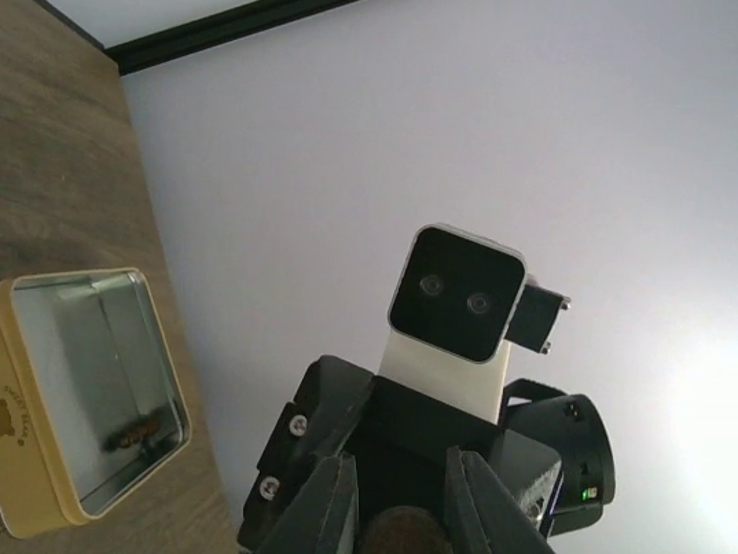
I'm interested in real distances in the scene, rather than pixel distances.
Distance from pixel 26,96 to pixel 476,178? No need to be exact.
526 mm.
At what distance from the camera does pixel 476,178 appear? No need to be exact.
746 mm.
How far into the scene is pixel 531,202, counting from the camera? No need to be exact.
735 mm.
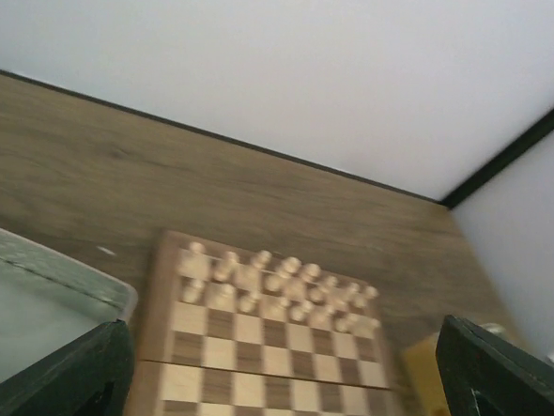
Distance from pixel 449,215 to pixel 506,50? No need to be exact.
373 mm.
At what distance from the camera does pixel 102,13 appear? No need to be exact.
456 mm.
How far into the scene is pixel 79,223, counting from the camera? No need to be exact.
385 mm.
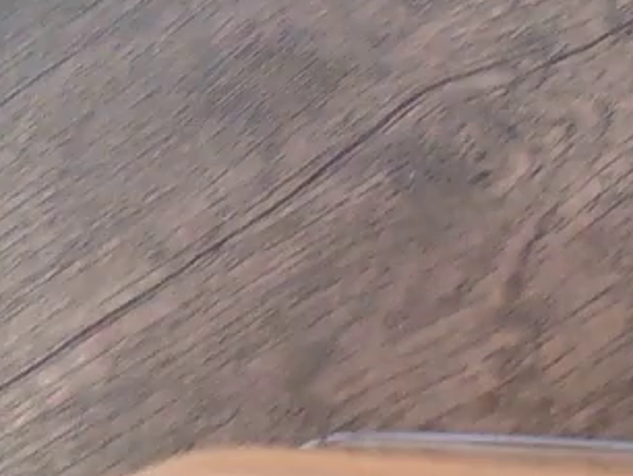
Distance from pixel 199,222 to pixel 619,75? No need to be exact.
61 mm.
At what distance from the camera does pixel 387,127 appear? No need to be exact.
115 mm.
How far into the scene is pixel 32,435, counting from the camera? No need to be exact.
120 mm.
